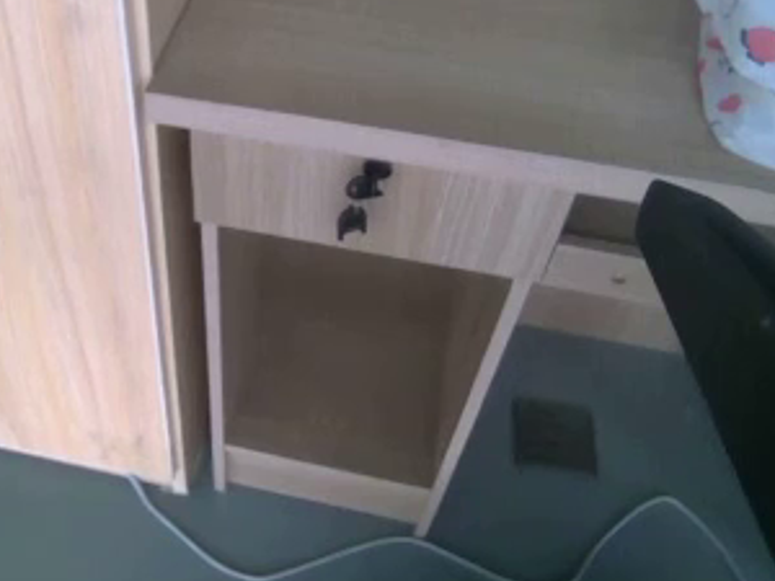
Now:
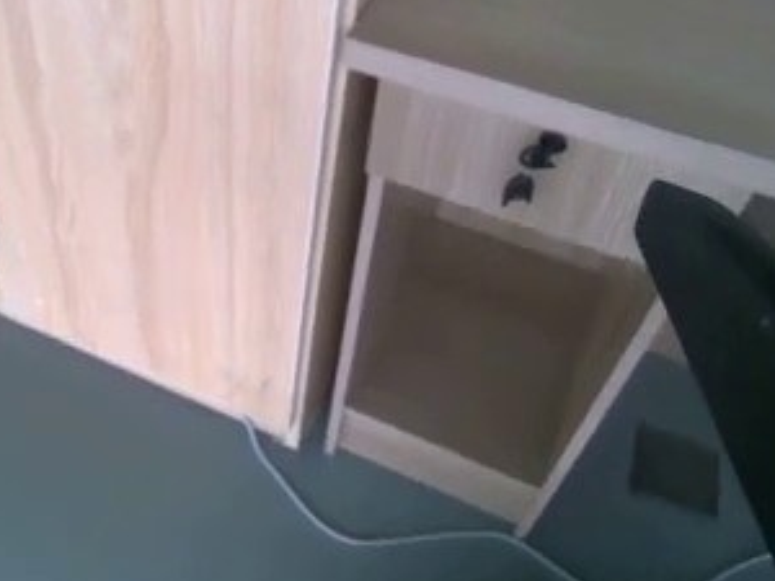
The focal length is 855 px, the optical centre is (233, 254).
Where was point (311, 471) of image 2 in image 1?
[204, 514]
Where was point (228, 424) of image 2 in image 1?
[110, 483]
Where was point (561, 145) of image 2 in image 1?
[386, 172]
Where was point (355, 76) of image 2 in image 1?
[163, 129]
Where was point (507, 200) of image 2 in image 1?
[343, 232]
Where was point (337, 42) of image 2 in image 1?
[137, 97]
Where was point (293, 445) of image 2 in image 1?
[181, 490]
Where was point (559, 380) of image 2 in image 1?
[431, 375]
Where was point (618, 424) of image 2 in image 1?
[494, 403]
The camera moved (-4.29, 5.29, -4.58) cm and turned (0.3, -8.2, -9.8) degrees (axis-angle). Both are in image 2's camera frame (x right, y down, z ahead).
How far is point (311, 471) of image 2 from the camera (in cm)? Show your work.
Match in image 1: (204, 514)
Lens distortion: small
Corrected for the turn = (204, 514) rotated by (-0.3, 8.2, 9.8) degrees = (282, 521)
Shift in y = 521 - 471 = 50 px
Pixels from centre = 521 - 254 = 267 px
Depth = (focal length × move down - pixels from centre × move ahead) / shift = (855 × 5.29 - 267 × (-4.58)) / 50 = (4522.95 - (-1222.86)) / 50 = 5745.81 / 50 = 114.9 cm
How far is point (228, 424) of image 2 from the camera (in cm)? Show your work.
Match in image 1: (110, 483)
Lens distortion: small
Corrected for the turn = (110, 483) rotated by (-0.3, 8.2, 9.8) degrees = (196, 471)
Shift in y = 471 - 424 = 47 px
Pixels from centre = 471 - 254 = 217 px
Depth = (focal length × move down - pixels from centre × move ahead) / shift = (855 × 5.29 - 217 × (-4.58)) / 47 = (4522.95 - (-993.86)) / 47 = 5516.81 / 47 = 117.4 cm
